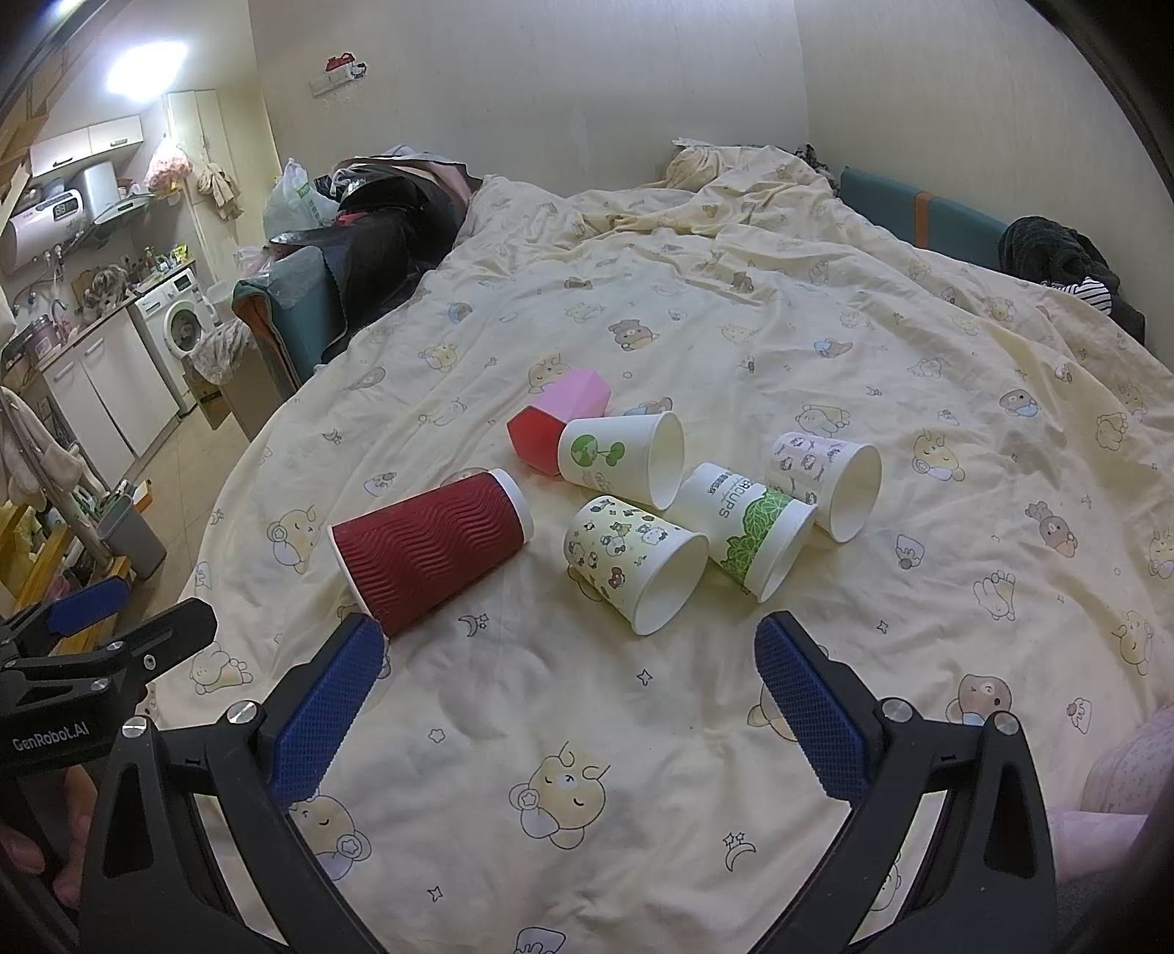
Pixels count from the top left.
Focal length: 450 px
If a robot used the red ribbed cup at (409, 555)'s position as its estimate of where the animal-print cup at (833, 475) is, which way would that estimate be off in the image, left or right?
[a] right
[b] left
[b]
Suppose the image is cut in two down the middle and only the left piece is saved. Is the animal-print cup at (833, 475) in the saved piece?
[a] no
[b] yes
[a]
